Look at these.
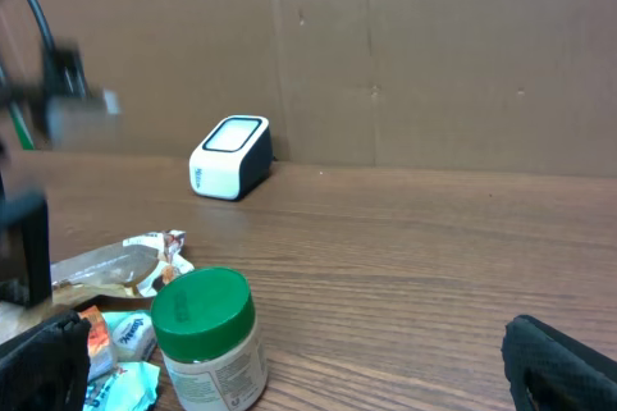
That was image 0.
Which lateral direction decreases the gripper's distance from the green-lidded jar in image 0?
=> left
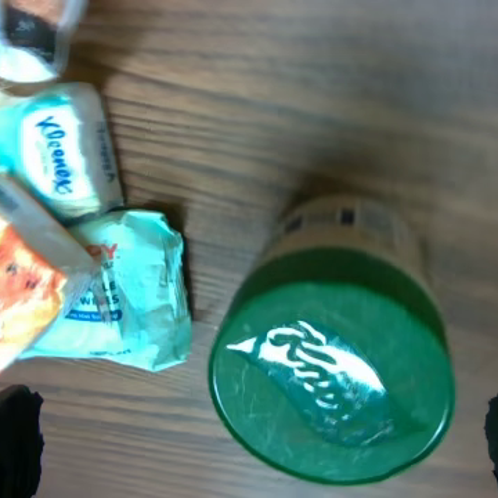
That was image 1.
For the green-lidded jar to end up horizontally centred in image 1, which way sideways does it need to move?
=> left
